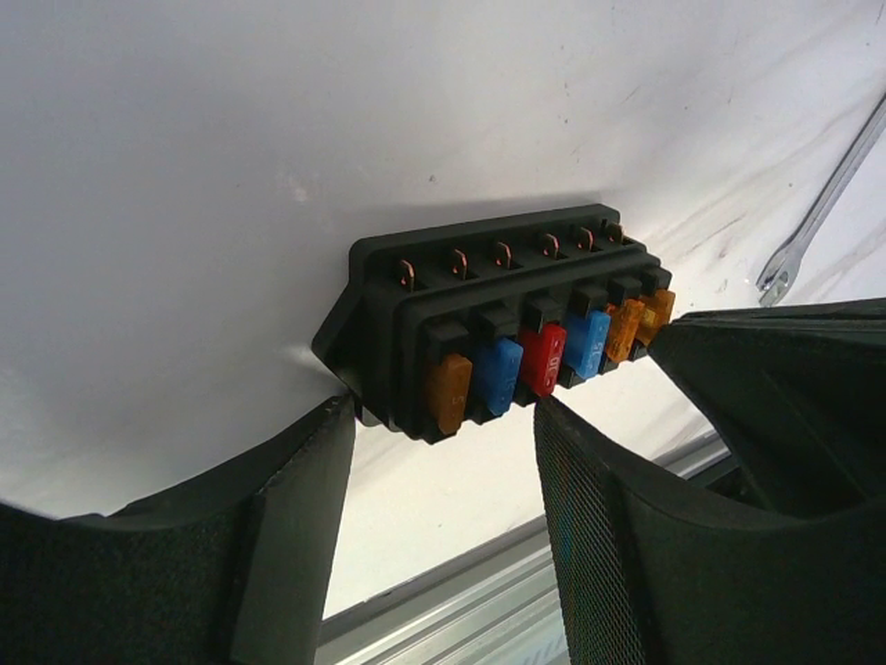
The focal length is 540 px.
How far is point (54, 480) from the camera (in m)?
0.115
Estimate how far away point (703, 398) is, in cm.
15.0
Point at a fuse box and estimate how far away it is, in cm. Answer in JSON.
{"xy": [460, 322], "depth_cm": 12.5}
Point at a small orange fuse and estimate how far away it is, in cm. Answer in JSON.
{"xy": [447, 384], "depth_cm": 12.0}
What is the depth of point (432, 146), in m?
0.133
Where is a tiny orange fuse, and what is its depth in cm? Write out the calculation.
Location: (659, 305)
Opposite edges: (649, 344), (659, 290)
Apparent span = √((659 - 649)² + (344 - 290)²) = 55 px
True span ≈ 1.7 cm
Depth = focal length · true span / apparent span = 540 · 1.7 / 55 = 16.7 cm
